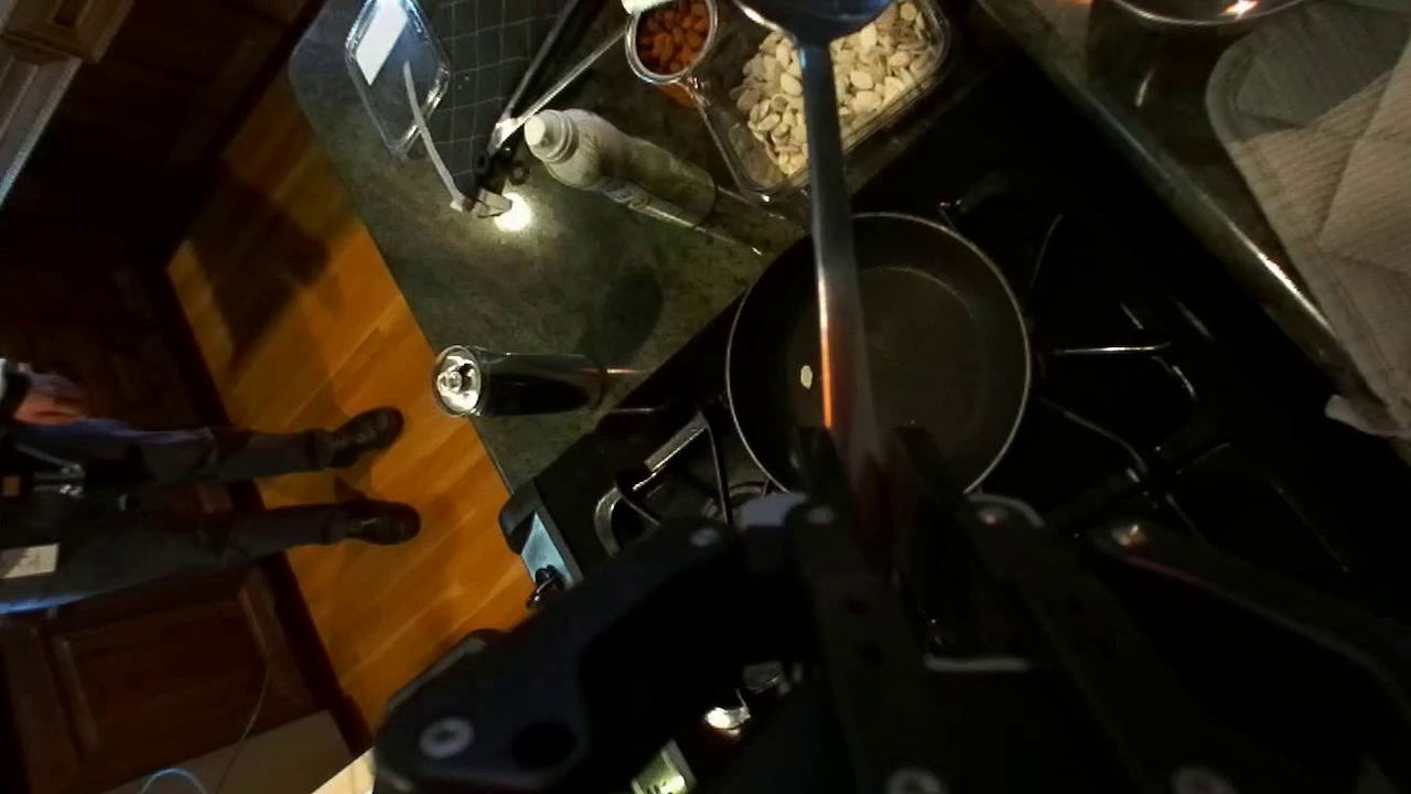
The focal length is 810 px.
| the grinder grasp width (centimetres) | 5 |
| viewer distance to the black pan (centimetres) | 54 |
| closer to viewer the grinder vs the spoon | spoon |
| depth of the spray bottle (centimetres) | 58 |
